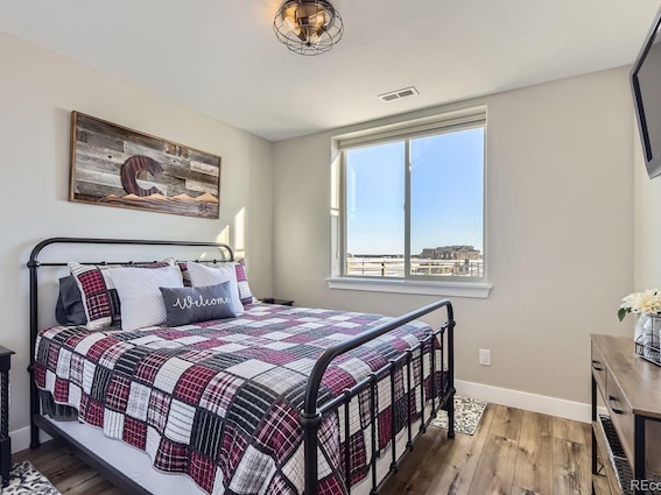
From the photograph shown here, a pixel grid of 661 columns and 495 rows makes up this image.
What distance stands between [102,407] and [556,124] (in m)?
3.31

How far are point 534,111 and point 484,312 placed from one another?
5.23 ft

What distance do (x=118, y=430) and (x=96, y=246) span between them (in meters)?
1.46

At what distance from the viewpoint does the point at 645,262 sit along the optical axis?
2.16 m

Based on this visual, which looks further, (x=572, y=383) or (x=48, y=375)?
(x=572, y=383)

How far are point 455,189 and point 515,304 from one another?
1.08 m

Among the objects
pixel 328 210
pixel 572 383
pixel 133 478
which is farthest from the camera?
pixel 328 210

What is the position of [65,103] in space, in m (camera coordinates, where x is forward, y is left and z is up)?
(2.38, 1.75, 0.95)

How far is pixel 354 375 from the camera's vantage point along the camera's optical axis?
1.45 m

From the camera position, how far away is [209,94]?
2915 mm

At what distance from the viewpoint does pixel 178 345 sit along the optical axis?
1.76 m

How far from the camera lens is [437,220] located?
10.7 feet

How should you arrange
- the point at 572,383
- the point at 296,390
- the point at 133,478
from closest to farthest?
the point at 296,390 < the point at 133,478 < the point at 572,383

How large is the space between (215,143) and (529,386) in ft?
11.1

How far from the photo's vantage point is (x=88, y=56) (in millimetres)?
2352

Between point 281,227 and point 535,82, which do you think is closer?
point 535,82

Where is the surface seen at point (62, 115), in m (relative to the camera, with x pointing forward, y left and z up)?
(2.37, 1.76, 0.86)

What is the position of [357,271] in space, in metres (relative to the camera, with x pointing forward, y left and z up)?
(3.74, -0.28, -0.25)

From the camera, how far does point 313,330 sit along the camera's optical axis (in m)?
2.17

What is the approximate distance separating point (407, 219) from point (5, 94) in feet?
9.86

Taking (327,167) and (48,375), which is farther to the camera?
(327,167)

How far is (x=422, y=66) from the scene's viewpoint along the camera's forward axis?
8.03ft

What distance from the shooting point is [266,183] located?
404 cm
